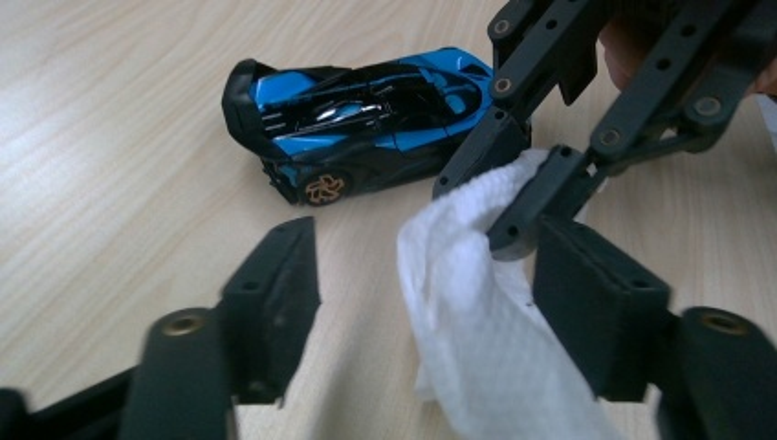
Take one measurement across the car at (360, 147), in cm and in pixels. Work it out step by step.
Physical size ≈ 5.8 cm
Edge pixels: (356, 68), (363, 190)
Size in pixels = √((363 - 356)² + (190 - 68)²) = 122 px
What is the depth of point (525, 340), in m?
0.084
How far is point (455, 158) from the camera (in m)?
0.132
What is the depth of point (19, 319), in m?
0.135
